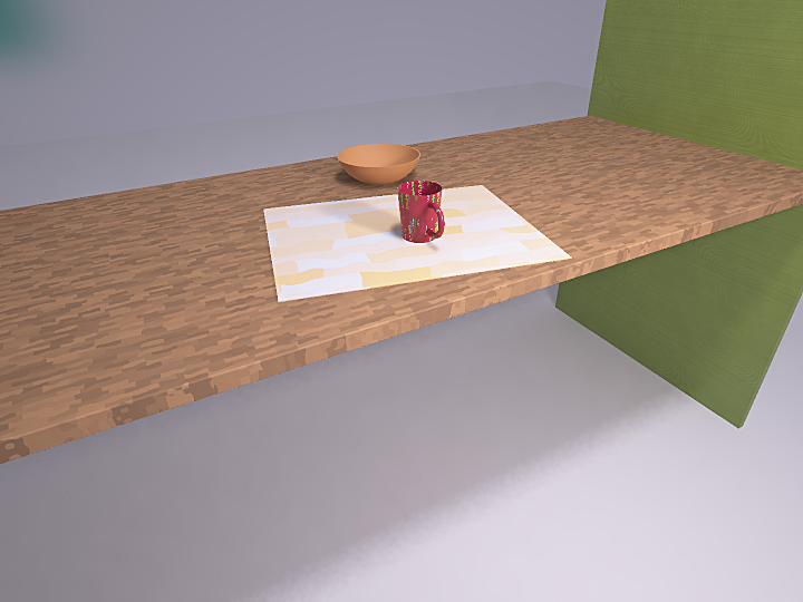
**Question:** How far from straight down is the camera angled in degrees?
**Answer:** 58 deg

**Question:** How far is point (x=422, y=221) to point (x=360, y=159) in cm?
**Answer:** 42.0 centimeters

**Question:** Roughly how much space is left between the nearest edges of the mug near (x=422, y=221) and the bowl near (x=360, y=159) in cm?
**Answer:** 19.3 centimeters

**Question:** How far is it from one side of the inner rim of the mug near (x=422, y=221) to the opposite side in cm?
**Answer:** 7.2 centimeters

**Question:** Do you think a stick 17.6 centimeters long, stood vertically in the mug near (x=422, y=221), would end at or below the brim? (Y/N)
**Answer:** N

